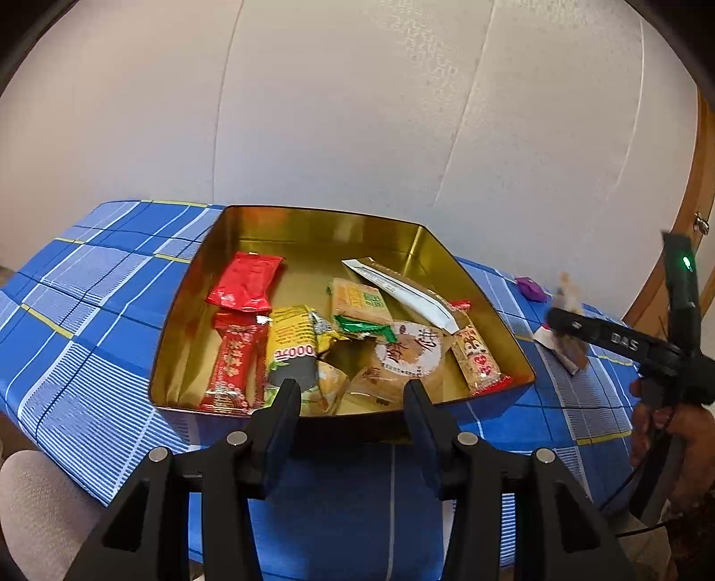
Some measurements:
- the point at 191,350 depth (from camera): 19.3cm
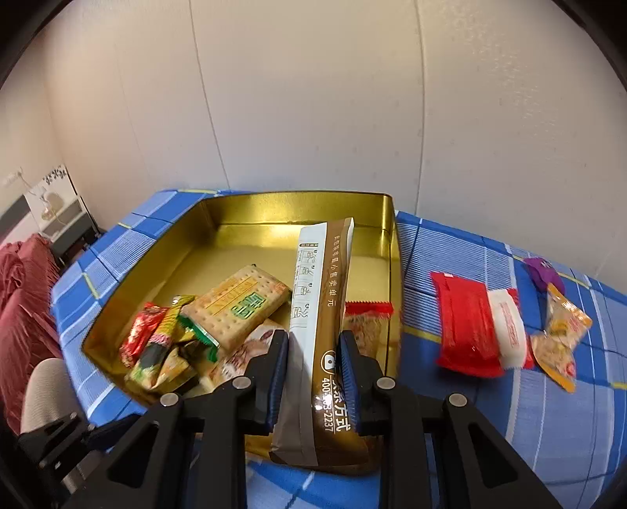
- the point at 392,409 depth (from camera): 6.1cm
